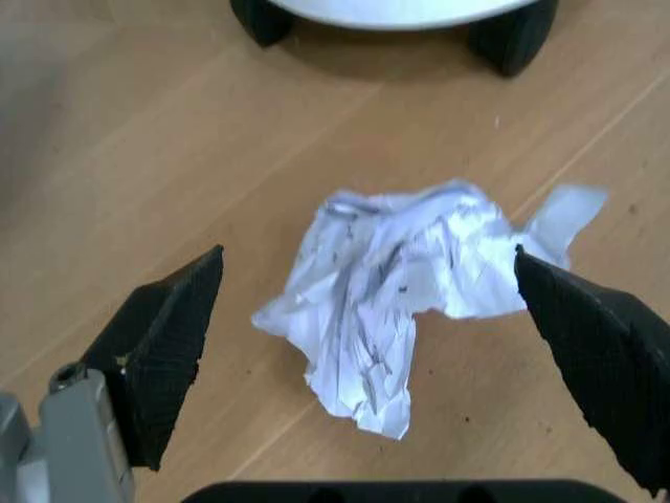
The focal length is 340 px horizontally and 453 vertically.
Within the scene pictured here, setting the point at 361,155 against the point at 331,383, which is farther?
the point at 361,155

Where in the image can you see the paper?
(414, 283)

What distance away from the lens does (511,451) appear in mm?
170

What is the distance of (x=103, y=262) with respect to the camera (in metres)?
0.252

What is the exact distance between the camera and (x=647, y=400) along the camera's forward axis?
71 millimetres

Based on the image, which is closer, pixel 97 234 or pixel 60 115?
pixel 97 234

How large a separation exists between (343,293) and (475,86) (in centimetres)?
18.7

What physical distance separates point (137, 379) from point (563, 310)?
0.109 meters

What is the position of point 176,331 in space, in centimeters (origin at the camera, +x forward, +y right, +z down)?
(8.7, -4.0, 1.5)

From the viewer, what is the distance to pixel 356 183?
245 millimetres

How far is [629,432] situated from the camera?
75 mm

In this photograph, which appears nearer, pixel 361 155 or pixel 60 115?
pixel 361 155

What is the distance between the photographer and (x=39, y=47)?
16.06 inches

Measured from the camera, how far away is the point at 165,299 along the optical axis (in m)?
0.087

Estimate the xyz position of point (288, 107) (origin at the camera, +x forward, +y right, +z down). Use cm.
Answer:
(28.4, -3.6, -9.3)

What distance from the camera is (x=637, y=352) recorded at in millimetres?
73

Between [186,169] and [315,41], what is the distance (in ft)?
0.476

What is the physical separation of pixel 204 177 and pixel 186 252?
51 mm
